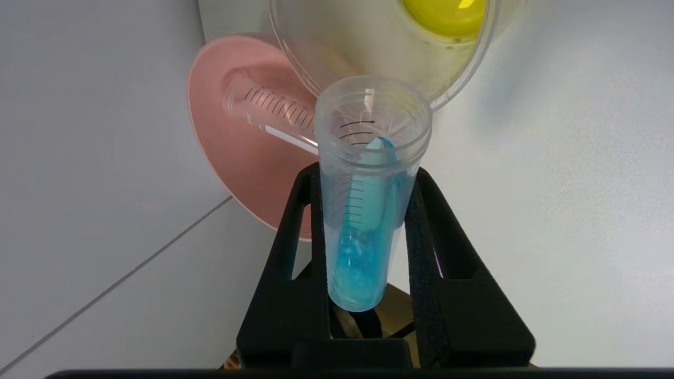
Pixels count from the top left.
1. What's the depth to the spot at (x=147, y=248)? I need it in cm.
Approximately 35.3 cm.
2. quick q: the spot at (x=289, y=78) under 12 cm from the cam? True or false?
False
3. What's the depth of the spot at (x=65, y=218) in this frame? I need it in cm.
I'd say 26.7 cm.
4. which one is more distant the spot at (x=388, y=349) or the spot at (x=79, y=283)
The spot at (x=79, y=283) is further away.
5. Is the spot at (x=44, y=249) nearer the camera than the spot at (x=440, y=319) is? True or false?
False
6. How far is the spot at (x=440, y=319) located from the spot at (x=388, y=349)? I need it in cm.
Around 1.4 cm, point to point.
